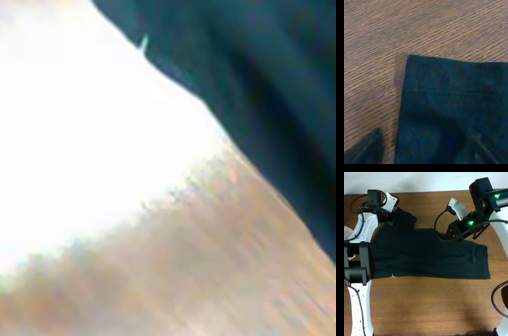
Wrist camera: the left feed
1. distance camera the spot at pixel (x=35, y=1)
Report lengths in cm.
approximately 48 centimeters
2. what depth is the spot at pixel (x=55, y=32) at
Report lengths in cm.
approximately 47 centimeters
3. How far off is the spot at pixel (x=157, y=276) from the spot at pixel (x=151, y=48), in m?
approximately 0.12 meters
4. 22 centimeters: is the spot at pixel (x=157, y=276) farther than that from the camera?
yes
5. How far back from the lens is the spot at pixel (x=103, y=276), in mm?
approximately 447 millimeters
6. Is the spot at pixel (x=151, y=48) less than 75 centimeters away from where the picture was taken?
yes
